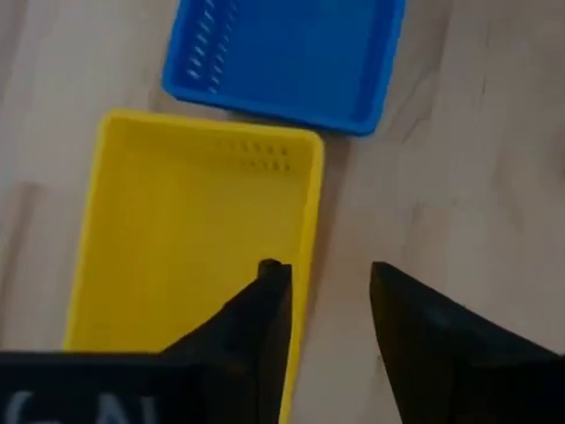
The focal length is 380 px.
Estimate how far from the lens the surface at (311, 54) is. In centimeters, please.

26.0

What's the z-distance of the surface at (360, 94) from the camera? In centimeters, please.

25.3

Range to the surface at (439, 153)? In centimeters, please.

25.1

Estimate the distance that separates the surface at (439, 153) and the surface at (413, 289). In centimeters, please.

19.3

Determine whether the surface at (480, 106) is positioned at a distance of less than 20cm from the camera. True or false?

false

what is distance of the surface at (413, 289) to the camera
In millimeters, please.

84

